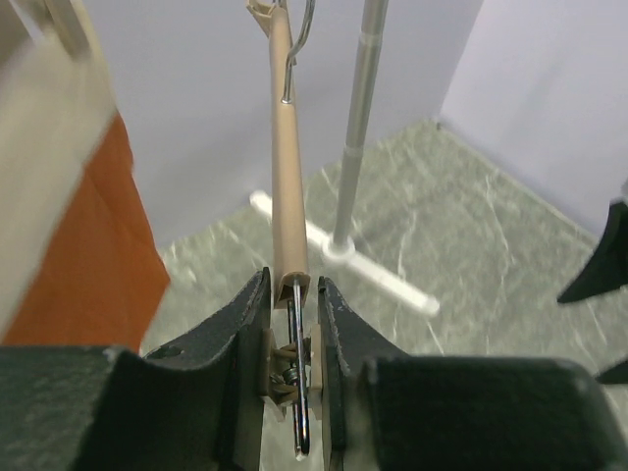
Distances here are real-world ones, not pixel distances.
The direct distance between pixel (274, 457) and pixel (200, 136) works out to 54.3 cm.
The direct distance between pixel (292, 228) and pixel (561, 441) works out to 11.3 cm.
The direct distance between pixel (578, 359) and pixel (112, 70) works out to 75.5 cm.
